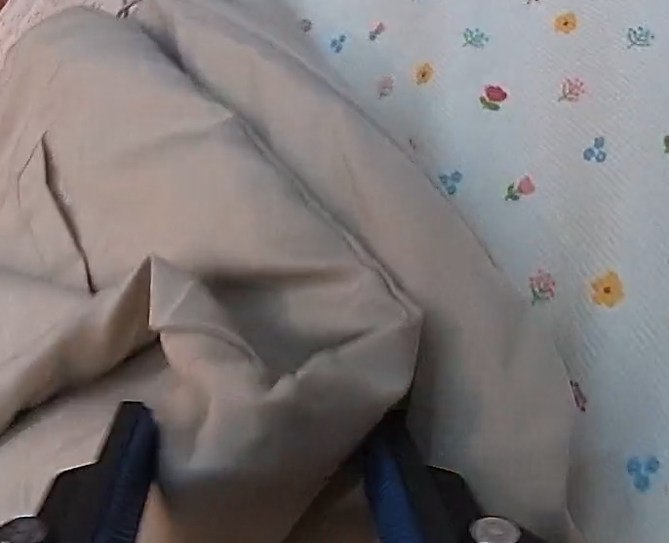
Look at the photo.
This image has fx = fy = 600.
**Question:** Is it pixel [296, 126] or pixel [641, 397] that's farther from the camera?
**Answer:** Pixel [296, 126].

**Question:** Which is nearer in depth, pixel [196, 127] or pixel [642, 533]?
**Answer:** Pixel [642, 533].

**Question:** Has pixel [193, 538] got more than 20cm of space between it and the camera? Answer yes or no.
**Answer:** No.

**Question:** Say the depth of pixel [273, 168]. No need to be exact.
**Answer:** 14cm.

